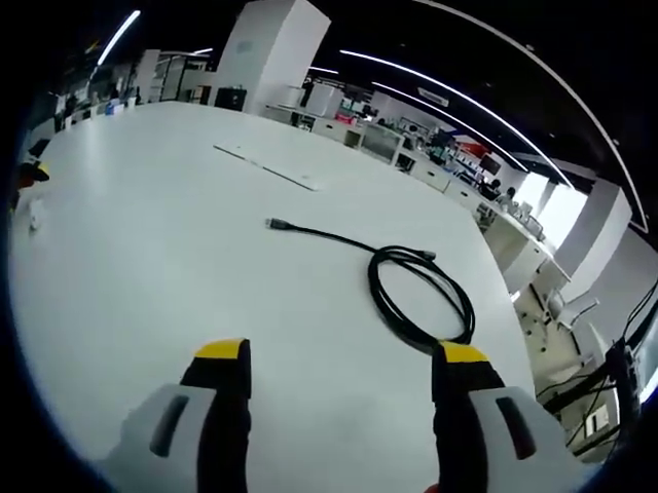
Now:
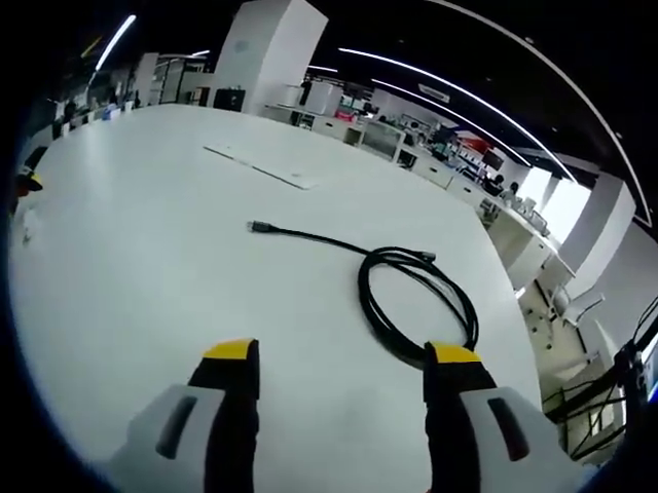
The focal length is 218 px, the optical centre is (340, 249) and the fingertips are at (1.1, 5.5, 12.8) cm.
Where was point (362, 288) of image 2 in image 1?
[373, 284]
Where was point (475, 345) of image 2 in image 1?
[471, 336]
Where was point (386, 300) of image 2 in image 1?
[396, 296]
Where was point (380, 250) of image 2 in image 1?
[386, 248]
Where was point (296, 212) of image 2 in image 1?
[307, 211]
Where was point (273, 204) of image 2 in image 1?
[284, 204]
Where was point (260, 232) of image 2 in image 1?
[276, 229]
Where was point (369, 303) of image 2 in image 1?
[382, 298]
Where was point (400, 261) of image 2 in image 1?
[404, 259]
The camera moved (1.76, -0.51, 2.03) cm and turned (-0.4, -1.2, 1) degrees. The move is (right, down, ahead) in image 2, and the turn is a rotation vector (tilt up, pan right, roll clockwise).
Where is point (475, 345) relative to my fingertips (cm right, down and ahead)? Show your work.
In image 1: (471, 336)
Lens distortion: too large to triangulate
Estimated depth ≈ 18.1 cm
Right of the camera ≈ 14.3 cm
Down from the camera ≈ 10.2 cm
Offset = (right, down, depth) - fingertips = (14.3, 10.2, 18.1) - (1.1, 5.5, 12.8) = (13.2, 4.7, 5.3) cm
Between the fingers? no
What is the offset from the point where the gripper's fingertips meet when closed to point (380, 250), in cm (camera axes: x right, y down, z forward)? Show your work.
In image 1: (386, 248)
Lens distortion: small
With the camera's turn undone = (386, 248) rotated by (0.4, 1.2, -1) degrees = (391, 246)
Disparity in x = 391 - 380 = 11 px
Pixels from centre = 391 - 340 = 51 px
Depth = (focal length * move right - pixels from centre * move ahead) / disparity = (218 * 1.76 - 51 * 2.03) / 11 = (383.68 - 103.53) / 11 = 280.15 / 11 = 25.5 cm
Right of the camera = (x - centre x) * depth / focal length = (380 - 340) * 25.5 / 218 = 4.7 cm
Down from the camera = (y - centre y) * depth / focal length = (250 - 249) * 25.5 / 218 = 0.1 cm
Offset = (right, down, depth) - fingertips = (4.7, 0.1, 25.5) - (1.1, 5.5, 12.8) = (3.6, -5.4, 12.7) cm
Between the fingers? no
